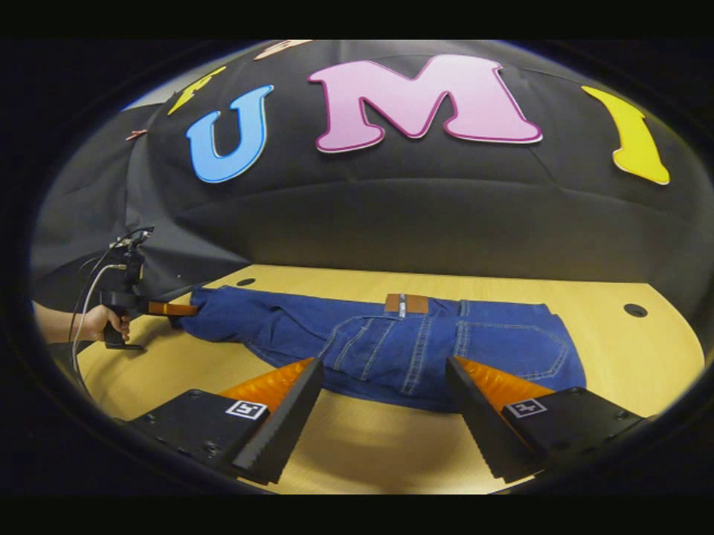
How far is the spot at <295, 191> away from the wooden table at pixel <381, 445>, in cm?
55.1
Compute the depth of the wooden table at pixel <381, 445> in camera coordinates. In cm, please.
15.3
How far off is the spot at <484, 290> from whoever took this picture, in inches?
15.7
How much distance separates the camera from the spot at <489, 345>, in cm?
22.9
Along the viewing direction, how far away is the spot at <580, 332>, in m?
0.224
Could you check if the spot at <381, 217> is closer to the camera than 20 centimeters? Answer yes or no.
no
